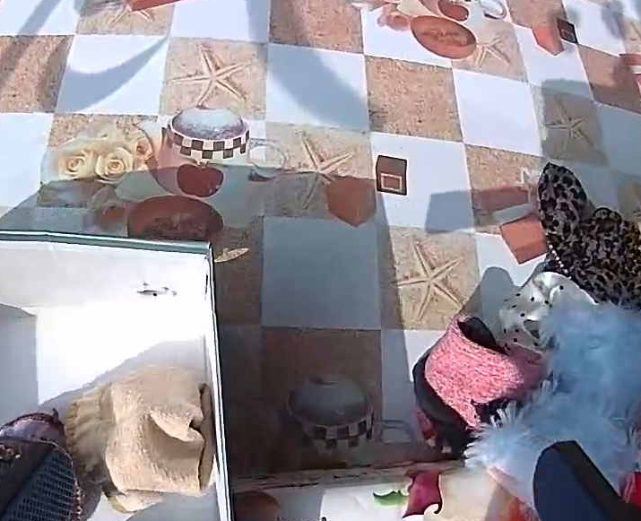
Camera distance of the spot at pixel [122, 17]? (in inches) Answer in JSON.
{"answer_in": 12.9}
Estimate depth: the spot at pixel [519, 506]. (in inches) Answer in JSON.
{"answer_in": 8.6}
From where this photo was taken, how far away is the spot at pixel [499, 204]? (in inches) Answer in JSON.
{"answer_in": 13.5}
Please compare the spot at pixel [107, 272] and the spot at pixel [89, 73] and say which is nearer to the camera. Answer in JSON.
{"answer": "spot at pixel [107, 272]"}
